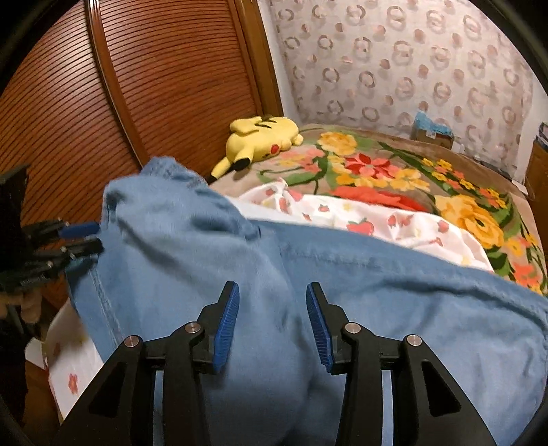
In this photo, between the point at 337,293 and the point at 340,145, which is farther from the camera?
the point at 340,145

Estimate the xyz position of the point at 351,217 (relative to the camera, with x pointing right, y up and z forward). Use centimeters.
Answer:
(22.5, 5.0, 56.7)

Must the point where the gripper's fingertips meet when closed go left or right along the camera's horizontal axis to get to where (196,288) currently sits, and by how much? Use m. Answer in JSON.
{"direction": "left", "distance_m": 0.056}

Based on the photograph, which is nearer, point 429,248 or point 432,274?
point 432,274

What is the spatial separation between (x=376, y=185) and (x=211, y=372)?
0.800 m

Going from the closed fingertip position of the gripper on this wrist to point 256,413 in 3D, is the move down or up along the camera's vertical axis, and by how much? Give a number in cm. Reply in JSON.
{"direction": "down", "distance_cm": 6.3}

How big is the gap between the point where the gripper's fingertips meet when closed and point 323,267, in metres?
0.070

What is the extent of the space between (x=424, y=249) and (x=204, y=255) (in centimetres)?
43.4

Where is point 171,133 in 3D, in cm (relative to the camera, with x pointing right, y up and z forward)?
(-39.2, 40.1, 71.1)

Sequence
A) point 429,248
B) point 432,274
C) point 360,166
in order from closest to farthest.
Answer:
point 432,274, point 429,248, point 360,166

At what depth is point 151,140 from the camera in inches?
25.67

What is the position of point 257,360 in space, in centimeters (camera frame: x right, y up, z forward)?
(-0.8, -7.3, 11.1)

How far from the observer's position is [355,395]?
4.7cm

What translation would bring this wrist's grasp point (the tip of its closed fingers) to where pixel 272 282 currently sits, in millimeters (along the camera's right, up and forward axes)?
(0, 3, 25)

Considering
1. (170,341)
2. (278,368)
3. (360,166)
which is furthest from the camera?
(360,166)

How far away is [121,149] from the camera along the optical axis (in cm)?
57.3

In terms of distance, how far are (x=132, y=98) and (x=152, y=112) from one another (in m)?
0.106

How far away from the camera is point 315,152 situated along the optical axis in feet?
3.015

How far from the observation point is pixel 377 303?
0.488ft

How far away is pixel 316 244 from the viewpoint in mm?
202

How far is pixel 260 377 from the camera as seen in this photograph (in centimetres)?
10.4

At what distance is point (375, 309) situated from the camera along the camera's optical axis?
5.68 inches

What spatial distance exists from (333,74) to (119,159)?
172.2 centimetres

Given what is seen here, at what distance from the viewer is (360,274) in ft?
0.558

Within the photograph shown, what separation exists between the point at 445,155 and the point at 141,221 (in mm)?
1206

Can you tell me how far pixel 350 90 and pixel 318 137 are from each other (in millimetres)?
922

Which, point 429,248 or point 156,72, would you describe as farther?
point 156,72
